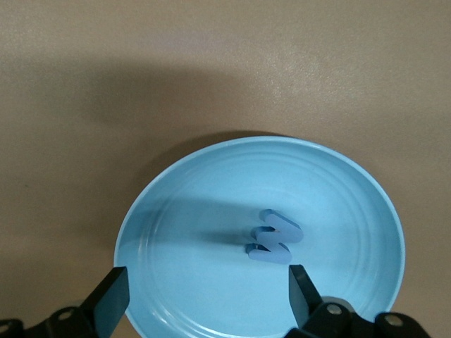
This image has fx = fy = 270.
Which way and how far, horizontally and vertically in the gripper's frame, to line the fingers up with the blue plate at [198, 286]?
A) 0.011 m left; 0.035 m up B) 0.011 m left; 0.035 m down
B) 0.011 m left; 0.035 m down
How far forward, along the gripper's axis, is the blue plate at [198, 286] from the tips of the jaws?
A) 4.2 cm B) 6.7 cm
A) 4.2 cm
